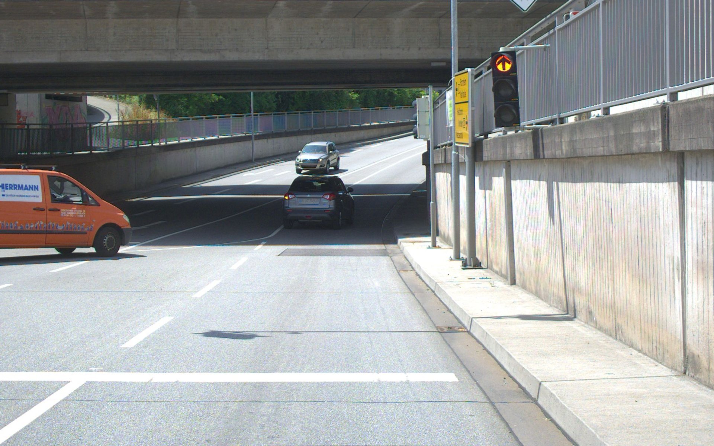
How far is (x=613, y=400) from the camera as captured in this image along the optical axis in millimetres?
8403

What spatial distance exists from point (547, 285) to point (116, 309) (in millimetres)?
5541

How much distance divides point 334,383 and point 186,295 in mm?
8317

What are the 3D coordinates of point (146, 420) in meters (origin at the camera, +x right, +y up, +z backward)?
(-1.39, -1.35, -8.55)

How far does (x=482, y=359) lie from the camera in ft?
38.0

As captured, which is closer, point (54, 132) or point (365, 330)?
point (365, 330)

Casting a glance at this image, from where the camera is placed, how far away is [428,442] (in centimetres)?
777

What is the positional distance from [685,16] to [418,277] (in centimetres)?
1273

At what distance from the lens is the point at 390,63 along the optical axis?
43477mm

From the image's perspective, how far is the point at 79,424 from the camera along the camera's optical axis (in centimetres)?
837

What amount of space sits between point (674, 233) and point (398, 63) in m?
34.6

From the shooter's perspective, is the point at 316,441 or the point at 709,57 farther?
the point at 709,57

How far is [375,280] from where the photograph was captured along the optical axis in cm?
2104

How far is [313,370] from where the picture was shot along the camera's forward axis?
1089 cm

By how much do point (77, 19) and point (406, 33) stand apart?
9.27m

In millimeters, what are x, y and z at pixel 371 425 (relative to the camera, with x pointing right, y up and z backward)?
(112, -1340, -8321)

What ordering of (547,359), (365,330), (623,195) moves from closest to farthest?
(547,359)
(623,195)
(365,330)

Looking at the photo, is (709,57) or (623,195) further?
(623,195)

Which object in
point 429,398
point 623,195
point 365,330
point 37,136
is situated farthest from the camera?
point 37,136

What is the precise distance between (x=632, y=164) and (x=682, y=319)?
6.17 ft

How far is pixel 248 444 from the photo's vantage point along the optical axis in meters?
7.74

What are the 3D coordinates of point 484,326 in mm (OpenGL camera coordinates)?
(1409, -1157, -13789)

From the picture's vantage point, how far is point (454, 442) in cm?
778
